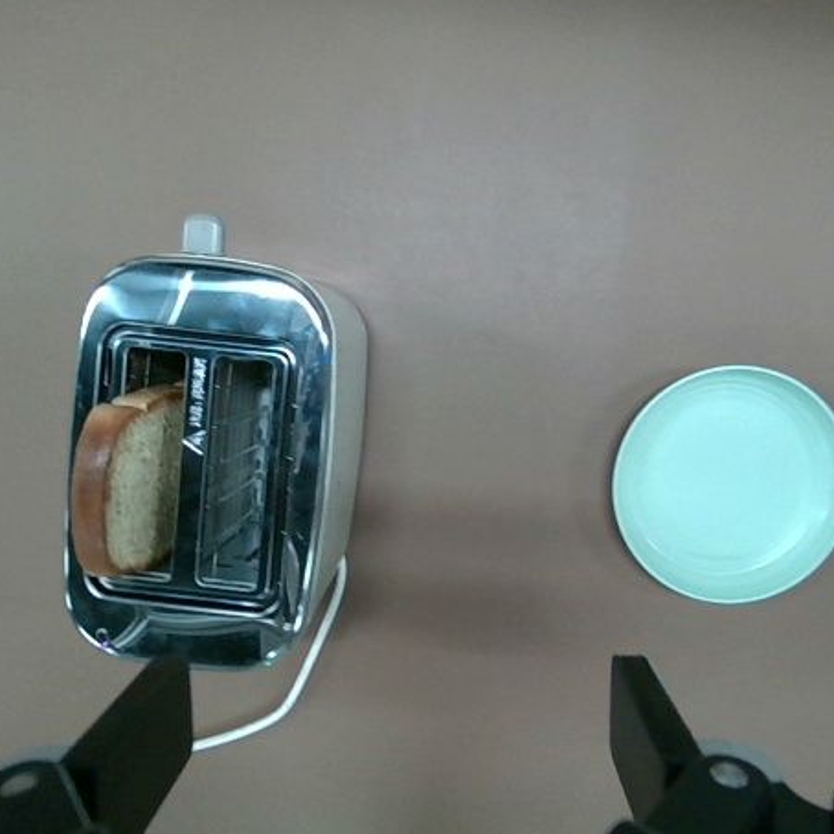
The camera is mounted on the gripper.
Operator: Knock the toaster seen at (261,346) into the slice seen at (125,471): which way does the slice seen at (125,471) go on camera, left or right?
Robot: left
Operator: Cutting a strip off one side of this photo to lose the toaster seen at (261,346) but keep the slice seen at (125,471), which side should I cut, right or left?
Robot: right
